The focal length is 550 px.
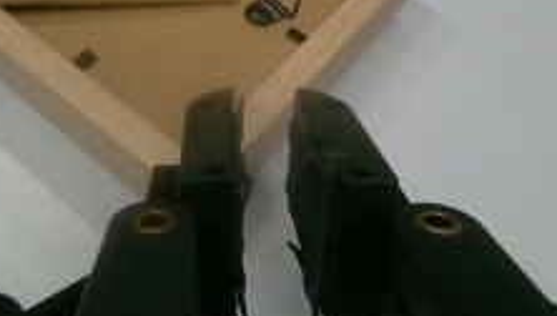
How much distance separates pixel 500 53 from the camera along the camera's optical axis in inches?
8.14

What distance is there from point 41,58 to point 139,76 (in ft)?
0.086

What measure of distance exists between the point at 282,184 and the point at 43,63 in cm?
7.6

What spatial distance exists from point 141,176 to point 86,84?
1.11 inches

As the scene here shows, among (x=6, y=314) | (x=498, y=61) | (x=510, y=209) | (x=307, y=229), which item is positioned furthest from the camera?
(x=498, y=61)

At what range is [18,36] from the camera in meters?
0.139

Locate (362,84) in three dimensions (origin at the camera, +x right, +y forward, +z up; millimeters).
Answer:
(28, 189, 26)

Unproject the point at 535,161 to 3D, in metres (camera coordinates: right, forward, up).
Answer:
(0.081, 0.185, -0.001)

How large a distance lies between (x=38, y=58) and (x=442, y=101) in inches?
5.13

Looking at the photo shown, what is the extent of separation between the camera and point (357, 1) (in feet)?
0.540

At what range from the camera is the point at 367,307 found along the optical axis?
0.268 feet

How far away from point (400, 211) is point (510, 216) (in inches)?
4.33

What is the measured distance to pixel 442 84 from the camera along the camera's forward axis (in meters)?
0.195

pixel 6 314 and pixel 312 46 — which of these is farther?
pixel 312 46

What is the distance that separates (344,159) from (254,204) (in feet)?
0.274

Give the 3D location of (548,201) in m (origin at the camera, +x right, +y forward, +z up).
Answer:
(0.081, 0.178, -0.013)

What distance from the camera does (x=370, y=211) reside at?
7.6 cm

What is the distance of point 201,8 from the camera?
6.22 inches

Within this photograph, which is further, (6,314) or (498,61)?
(498,61)

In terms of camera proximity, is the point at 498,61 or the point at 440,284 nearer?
the point at 440,284

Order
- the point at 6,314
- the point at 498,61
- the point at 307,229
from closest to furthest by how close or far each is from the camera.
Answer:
the point at 6,314
the point at 307,229
the point at 498,61

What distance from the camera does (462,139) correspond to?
184 mm

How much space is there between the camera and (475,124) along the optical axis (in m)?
0.188
